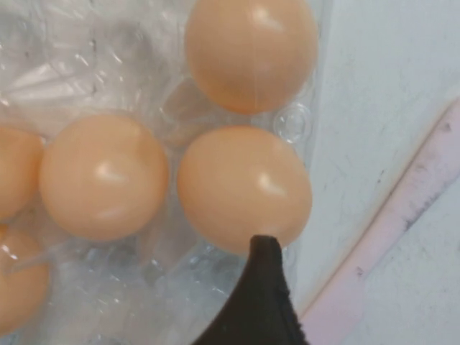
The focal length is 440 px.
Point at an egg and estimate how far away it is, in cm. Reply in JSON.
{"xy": [244, 188], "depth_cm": 13.8}
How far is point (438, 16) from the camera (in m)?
0.171
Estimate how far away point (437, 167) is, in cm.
18.2
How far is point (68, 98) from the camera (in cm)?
17.7
